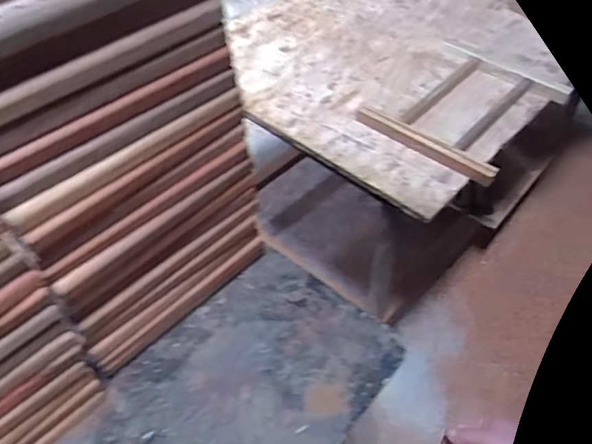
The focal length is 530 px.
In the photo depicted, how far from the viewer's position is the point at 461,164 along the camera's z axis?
1.066m

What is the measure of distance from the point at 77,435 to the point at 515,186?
154.2 centimetres

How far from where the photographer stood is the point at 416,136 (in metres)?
1.156

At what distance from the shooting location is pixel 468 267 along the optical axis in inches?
70.87

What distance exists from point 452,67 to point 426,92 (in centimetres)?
12.0

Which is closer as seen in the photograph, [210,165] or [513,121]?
[210,165]

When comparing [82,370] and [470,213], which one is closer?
[82,370]

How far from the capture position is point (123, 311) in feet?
2.611

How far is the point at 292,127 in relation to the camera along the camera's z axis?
46.82 inches

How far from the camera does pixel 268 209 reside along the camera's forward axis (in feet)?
6.684

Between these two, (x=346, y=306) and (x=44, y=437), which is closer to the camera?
(x=44, y=437)

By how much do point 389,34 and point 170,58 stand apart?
3.178 ft

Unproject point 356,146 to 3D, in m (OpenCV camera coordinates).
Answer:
(0.133, -0.166, 1.161)

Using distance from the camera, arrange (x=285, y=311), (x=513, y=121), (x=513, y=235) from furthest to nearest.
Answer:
(x=513, y=235) → (x=513, y=121) → (x=285, y=311)

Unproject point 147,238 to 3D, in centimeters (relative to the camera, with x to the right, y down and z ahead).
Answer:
(-21.7, 2.4, 77.6)

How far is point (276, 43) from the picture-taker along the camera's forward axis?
4.698ft

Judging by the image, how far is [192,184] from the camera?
770mm

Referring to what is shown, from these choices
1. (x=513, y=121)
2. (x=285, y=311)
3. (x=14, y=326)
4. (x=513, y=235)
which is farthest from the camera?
(x=513, y=235)

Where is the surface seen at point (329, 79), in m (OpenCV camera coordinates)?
(0.085, -0.355, 1.324)

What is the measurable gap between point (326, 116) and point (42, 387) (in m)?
0.814

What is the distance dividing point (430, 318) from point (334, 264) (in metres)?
0.399

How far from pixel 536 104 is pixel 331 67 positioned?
1.634 feet

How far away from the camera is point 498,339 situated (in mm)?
1693
